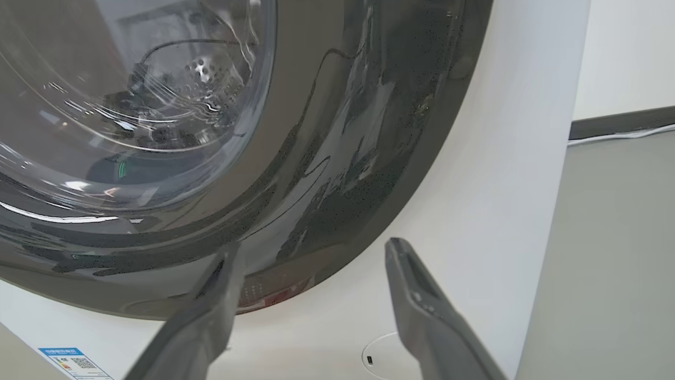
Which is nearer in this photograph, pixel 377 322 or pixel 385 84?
pixel 385 84

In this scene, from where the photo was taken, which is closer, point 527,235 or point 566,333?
point 527,235

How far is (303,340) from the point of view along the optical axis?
14.39 inches

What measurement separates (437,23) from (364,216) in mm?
113

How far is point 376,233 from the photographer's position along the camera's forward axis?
22.9 centimetres

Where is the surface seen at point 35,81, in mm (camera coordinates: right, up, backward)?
(-232, 83, -245)

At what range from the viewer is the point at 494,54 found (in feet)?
0.597

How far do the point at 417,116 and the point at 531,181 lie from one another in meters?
0.103

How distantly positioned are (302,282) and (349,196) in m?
0.090

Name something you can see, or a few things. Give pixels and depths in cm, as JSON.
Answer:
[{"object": "dark round door", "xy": [66, 76], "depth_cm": 24.4}]

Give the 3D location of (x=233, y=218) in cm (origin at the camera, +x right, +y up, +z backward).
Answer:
(-7.0, -1.9, -23.2)

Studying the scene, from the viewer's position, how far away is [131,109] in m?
0.254

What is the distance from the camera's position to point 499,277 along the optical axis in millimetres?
287

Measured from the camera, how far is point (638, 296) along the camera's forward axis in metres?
0.491

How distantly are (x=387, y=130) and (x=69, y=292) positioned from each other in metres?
0.299

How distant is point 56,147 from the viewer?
26.3cm

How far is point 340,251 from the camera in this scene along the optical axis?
0.784ft

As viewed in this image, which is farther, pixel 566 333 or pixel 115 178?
pixel 566 333
